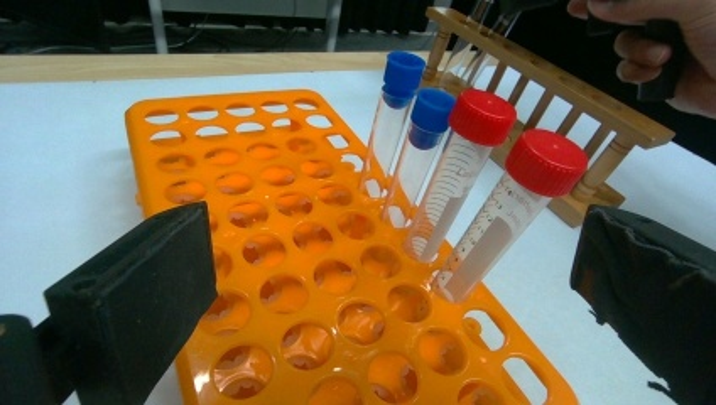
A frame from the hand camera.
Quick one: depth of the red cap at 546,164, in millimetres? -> about 103 millimetres
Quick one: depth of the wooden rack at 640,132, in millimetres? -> about 239 millimetres
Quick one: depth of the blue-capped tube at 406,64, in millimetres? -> about 149 millimetres
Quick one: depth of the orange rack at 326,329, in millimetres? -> about 134 millimetres
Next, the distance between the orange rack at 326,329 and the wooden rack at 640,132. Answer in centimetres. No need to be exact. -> about 24 centimetres
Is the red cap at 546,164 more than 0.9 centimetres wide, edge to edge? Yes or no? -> yes
